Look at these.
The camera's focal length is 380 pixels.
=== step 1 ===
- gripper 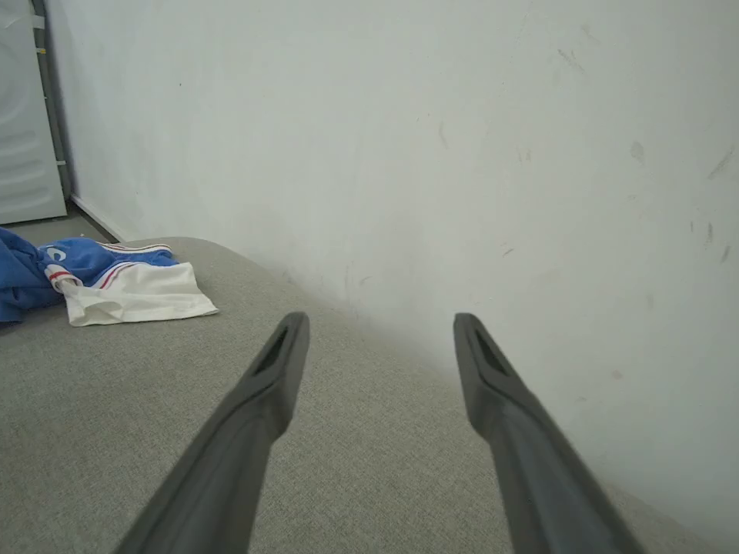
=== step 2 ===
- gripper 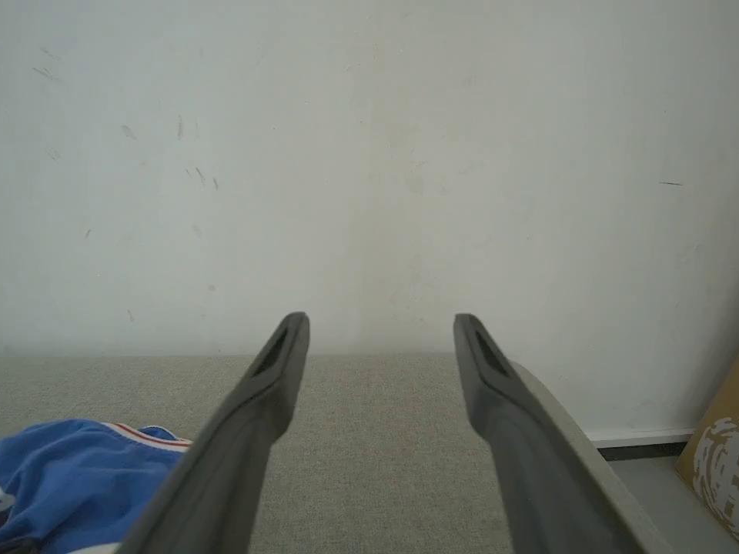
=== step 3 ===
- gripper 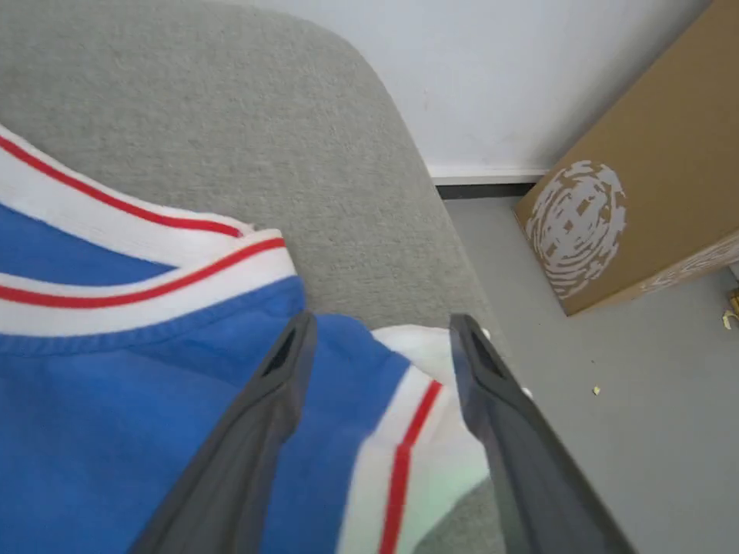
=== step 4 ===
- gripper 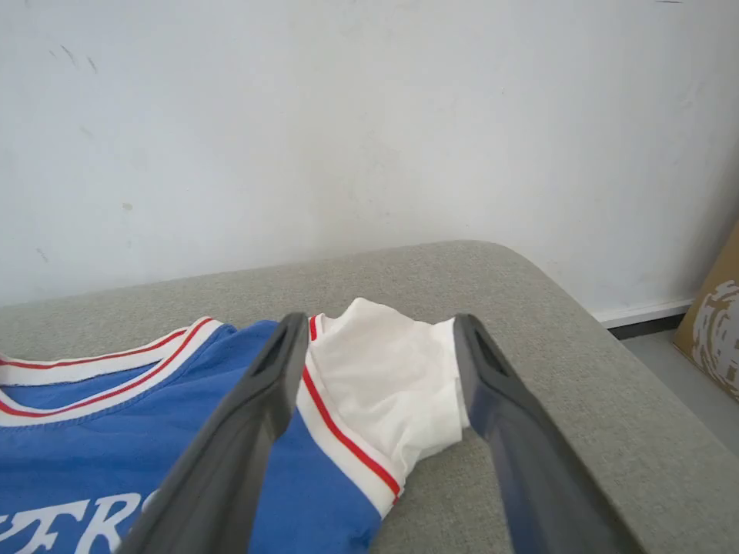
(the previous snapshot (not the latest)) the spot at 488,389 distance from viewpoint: 8.3 cm
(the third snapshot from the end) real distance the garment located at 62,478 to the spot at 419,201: 44.9 cm
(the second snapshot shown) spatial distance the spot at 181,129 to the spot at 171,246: 15.9 cm
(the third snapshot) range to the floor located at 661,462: 59.2 cm
